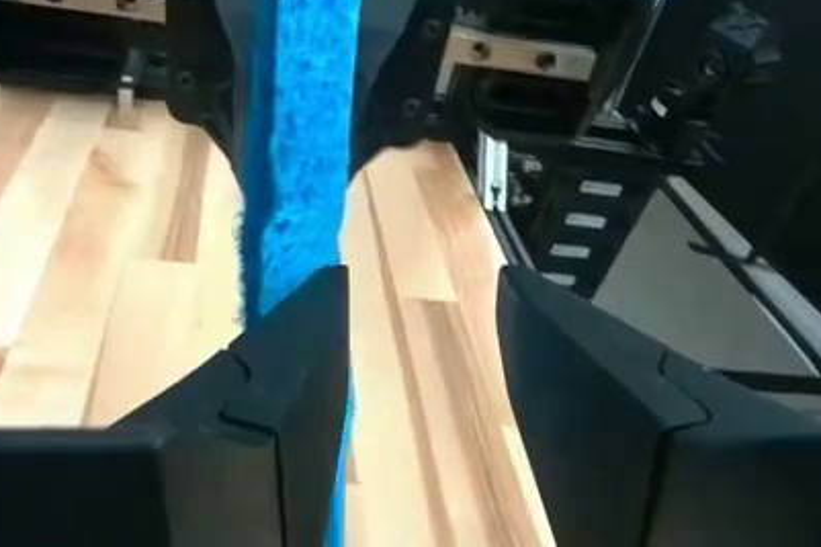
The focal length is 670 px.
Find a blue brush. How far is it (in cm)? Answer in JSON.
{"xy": [306, 48], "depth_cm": 10.9}
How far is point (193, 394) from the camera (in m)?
0.06
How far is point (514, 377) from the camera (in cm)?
9.6
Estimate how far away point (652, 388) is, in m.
0.07
